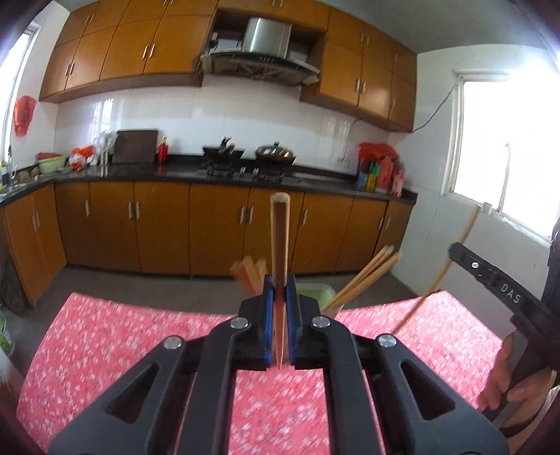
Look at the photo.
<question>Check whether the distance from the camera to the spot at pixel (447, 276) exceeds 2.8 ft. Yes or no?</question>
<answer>Yes</answer>
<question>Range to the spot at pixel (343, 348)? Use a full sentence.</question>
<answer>From the lens, the spot at pixel (343, 348) is about 0.2 ft away.</answer>
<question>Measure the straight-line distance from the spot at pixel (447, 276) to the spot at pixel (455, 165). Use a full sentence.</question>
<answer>Measured point to point, the spot at pixel (447, 276) and the spot at pixel (455, 165) are 3.2 ft apart.</answer>
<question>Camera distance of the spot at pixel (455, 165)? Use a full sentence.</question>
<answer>The z-distance from the camera to the spot at pixel (455, 165) is 4.4 ft.</answer>
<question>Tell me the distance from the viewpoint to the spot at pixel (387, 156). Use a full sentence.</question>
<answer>From the lens, the spot at pixel (387, 156) is about 5.7 ft away.</answer>
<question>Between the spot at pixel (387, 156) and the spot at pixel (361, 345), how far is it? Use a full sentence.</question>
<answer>The segment joining the spot at pixel (361, 345) and the spot at pixel (387, 156) has a length of 6.8 ft.</answer>
